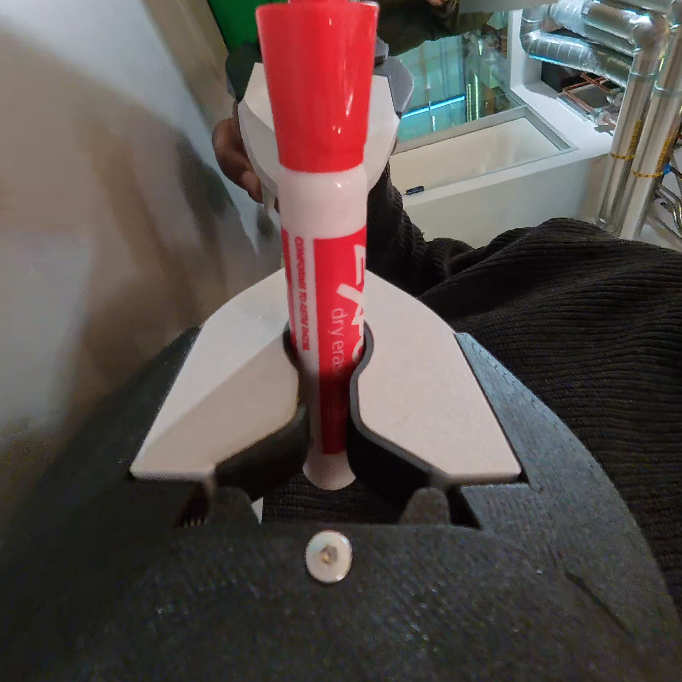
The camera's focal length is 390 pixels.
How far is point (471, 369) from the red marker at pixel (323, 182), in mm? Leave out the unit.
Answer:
52
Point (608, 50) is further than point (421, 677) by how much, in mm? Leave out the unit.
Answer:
2584
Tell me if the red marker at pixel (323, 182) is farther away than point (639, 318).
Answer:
No.
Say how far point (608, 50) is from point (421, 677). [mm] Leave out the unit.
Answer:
3923
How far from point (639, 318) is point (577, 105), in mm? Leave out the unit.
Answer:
4087
